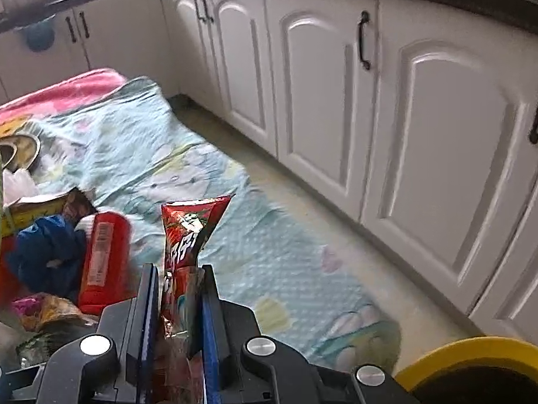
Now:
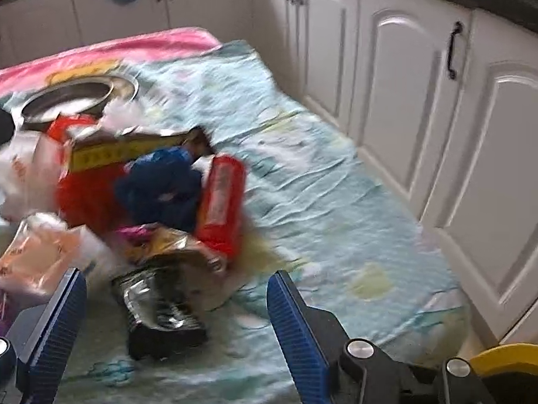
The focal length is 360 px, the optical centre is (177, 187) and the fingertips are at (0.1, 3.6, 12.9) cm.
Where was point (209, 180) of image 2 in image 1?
[91, 241]
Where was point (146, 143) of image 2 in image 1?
[30, 213]
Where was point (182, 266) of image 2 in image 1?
[72, 329]
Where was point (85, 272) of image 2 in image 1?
out of view
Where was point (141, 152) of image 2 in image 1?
[27, 223]
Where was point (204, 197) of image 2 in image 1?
[86, 259]
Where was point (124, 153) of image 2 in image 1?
[14, 225]
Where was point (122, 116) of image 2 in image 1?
[13, 186]
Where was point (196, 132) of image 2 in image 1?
[74, 194]
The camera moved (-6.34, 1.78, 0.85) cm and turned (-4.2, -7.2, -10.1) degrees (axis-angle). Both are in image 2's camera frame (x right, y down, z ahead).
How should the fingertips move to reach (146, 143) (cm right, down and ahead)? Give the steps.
In image 1: (30, 213)
Lens distortion: too large to triangulate
Depth by eye ≈ 29.5 cm
Right of the camera = (x − centre x) × depth / focal length = (146 − 177) × 29.5 / 360 = -2.5 cm
Down from the camera = (y − centre y) × depth / focal length = (143 − 187) × 29.5 / 360 = -3.6 cm
From the fingertips = (right, down, depth) − fingertips = (-2.5, -3.6, 29.5) − (0.1, 3.6, 12.9) = (-2.6, -7.2, 16.6) cm
Between the fingers? no
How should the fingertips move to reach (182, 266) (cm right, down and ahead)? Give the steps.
In image 1: (72, 329)
Lens distortion: too large to triangulate
Depth by eye ≈ 25.1 cm
Right of the camera = (x − centre x) × depth / focal length = (182 − 177) × 25.1 / 360 = 0.3 cm
Down from the camera = (y − centre y) × depth / focal length = (266 − 187) × 25.1 / 360 = 5.5 cm
From the fingertips = (right, down, depth) − fingertips = (0.3, 5.5, 25.1) − (0.1, 3.6, 12.9) = (0.2, 1.9, 12.2) cm
Between the fingers? no
